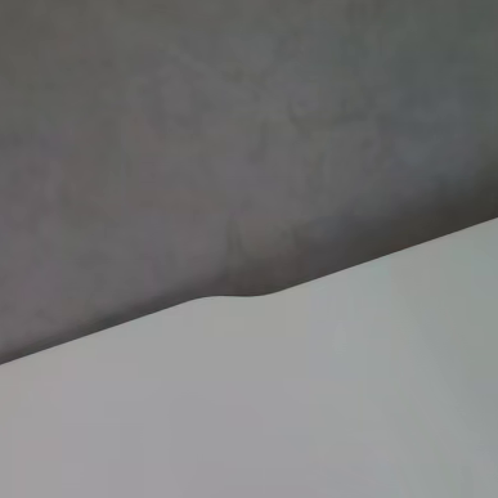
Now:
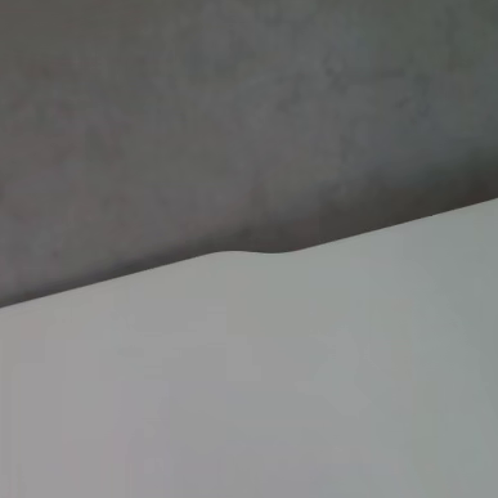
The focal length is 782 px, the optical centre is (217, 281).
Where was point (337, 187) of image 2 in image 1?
[310, 227]
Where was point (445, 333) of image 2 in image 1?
[423, 370]
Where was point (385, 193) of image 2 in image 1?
[357, 230]
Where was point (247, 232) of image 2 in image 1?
[225, 276]
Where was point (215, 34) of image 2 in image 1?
[178, 92]
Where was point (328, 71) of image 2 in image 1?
[291, 119]
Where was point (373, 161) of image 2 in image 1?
[343, 200]
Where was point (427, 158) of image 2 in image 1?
[396, 194]
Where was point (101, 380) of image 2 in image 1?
[88, 438]
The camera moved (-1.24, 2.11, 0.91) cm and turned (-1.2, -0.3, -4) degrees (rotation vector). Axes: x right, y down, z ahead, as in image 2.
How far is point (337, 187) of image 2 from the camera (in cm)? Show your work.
Match in image 1: (310, 227)
Lens distortion: small
With the camera's turn undone = (310, 227) rotated by (1.2, 0.3, 4) degrees = (318, 217)
Shift in y = 217 - 187 = 30 px
Pixels from centre = 217 - 281 = -64 px
Depth = (focal length · move down - pixels from centre · move ahead) / shift = (782 · 2.11 - (-64) · 0.91) / 30 = (1650.02 - (-58.24)) / 30 = 1708.26 / 30 = 56.9 cm
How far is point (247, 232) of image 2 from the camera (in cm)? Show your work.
Match in image 1: (225, 276)
Lens distortion: small
With the camera's turn undone = (225, 276) rotated by (1.2, 0.3, 4) degrees = (230, 260)
Shift in y = 260 - 232 = 28 px
Pixels from centre = 260 - 281 = -21 px
Depth = (focal length · move down - pixels from centre · move ahead) / shift = (782 · 2.11 - (-21) · 0.91) / 28 = (1650.02 - (-19.11)) / 28 = 1669.13 / 28 = 59.6 cm
